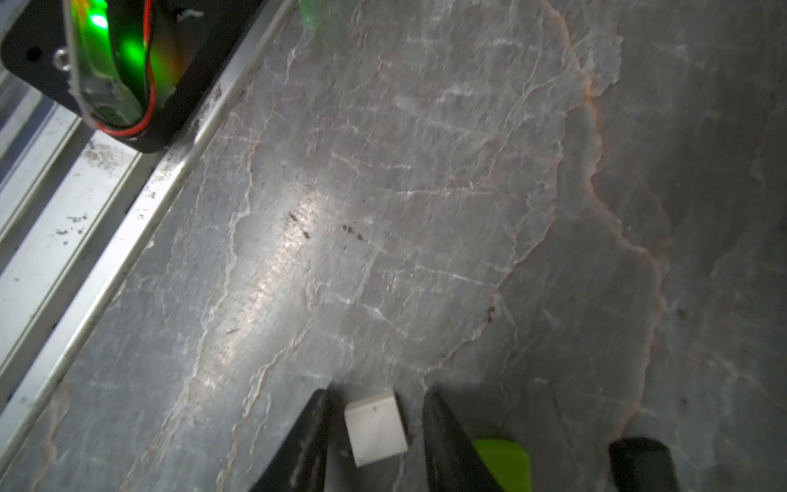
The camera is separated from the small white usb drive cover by 3.7 inches.
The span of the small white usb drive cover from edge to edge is 0.7 inches.
